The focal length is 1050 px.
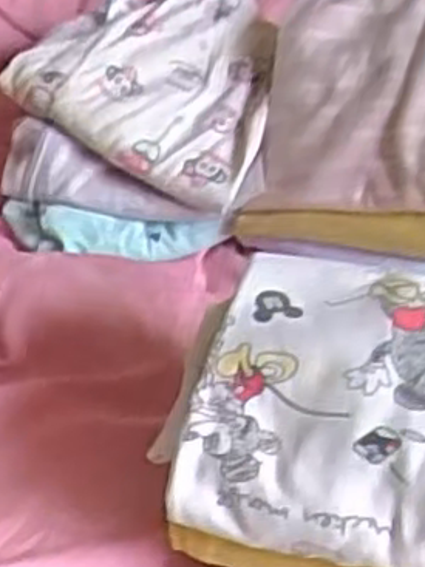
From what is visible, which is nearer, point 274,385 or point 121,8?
point 274,385

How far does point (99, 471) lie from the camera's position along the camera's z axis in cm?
52.8

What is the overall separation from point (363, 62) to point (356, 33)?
27mm

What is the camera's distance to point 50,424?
539 mm

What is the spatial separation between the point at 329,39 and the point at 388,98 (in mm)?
70

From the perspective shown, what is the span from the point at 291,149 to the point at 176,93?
9.1 cm

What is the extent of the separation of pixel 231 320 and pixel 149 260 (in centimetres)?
23.4

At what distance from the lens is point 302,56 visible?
2.258 feet

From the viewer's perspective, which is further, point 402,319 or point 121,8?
point 121,8

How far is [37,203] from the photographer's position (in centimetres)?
68.9

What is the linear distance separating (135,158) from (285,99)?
0.101m

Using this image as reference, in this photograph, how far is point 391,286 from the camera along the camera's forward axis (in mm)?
466

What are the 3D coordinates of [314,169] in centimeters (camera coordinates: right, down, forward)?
(6.1, -6.7, 64.1)

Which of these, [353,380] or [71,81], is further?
[71,81]

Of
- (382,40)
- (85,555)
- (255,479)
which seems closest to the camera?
(255,479)

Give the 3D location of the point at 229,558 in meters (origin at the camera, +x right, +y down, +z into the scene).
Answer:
(0.008, 0.118, 0.441)

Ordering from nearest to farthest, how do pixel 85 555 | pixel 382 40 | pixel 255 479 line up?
pixel 255 479 < pixel 85 555 < pixel 382 40

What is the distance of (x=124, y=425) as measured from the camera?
0.545 metres

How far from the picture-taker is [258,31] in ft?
2.427

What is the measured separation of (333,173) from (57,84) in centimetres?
18.2

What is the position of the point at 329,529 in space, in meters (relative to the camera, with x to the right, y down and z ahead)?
(0.046, 0.095, 0.399)

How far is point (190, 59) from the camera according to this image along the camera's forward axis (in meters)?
0.714

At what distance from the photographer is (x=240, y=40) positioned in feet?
2.408
